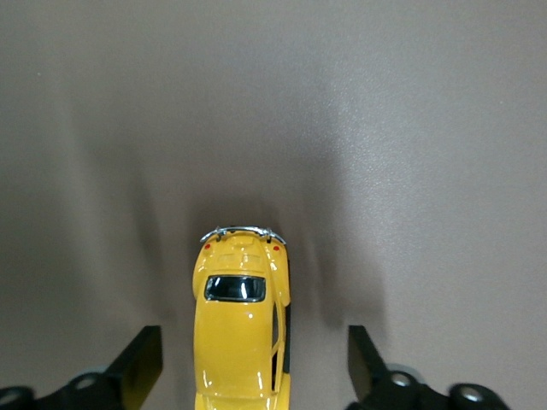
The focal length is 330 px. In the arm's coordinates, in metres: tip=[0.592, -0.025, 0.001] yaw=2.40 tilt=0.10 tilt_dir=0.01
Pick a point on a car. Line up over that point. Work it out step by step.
Car: at (242, 328)
Spot straight below the gripper: (255, 333)
Gap right in the picture ≈ -0.001 m
Gap up in the picture ≈ 0.018 m
Picture right, in the arm's axes = (cos(yaw), sin(yaw)) = (cos(2.40), sin(2.40)) = (-0.737, 0.675)
Picture up, in the arm's axes = (-sin(yaw), cos(yaw)) = (-0.675, -0.737)
Move = gap right * picture right + gap up * picture up = -0.001 * (-0.737, 0.675) + 0.018 * (-0.675, -0.737) = (-0.011, -0.014) m
Target = tip + move = (0.592, -0.025) + (-0.011, -0.014) = (0.581, -0.039) m
Length of the move = sqrt((-0.011)^2 + (-0.014)^2) = 0.018 m
Lined up before the move (within 0.02 m)? 0.018 < 0.02, so yes
